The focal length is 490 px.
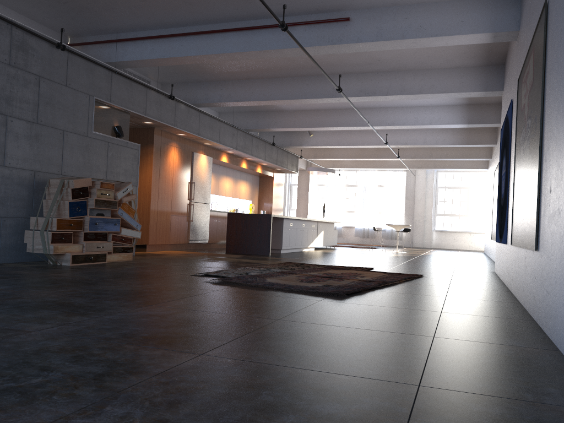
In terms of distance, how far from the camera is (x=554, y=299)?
326cm

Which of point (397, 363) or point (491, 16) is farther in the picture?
point (491, 16)

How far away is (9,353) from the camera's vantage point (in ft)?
7.83

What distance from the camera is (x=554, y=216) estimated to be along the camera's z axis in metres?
3.37

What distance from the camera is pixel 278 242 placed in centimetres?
1247

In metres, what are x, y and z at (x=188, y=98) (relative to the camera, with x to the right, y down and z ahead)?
(-2.69, -2.91, 11.48)

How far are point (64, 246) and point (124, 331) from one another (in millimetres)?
4445

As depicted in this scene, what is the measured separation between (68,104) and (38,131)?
2.51 feet

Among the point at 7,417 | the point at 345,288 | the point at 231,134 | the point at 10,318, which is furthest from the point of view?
the point at 231,134

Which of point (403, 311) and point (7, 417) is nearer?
point (7, 417)

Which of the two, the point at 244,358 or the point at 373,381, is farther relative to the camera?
the point at 244,358

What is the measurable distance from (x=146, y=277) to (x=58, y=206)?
218 cm

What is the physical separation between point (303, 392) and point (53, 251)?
18.8ft

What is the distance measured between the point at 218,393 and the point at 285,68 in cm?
901

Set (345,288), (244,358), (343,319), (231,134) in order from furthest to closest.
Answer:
(231,134) > (345,288) > (343,319) > (244,358)

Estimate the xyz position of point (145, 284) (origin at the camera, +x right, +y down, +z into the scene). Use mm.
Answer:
(-1673, 664, 5197)

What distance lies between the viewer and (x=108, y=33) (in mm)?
8653

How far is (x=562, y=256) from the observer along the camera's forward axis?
3.05 meters

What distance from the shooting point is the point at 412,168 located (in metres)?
21.2

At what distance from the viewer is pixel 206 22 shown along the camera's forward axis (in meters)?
8.00

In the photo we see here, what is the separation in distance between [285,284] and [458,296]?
193cm

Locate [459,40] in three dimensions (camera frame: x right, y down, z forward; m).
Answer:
(2.24, -2.60, 6.99)

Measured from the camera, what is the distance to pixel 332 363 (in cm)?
247
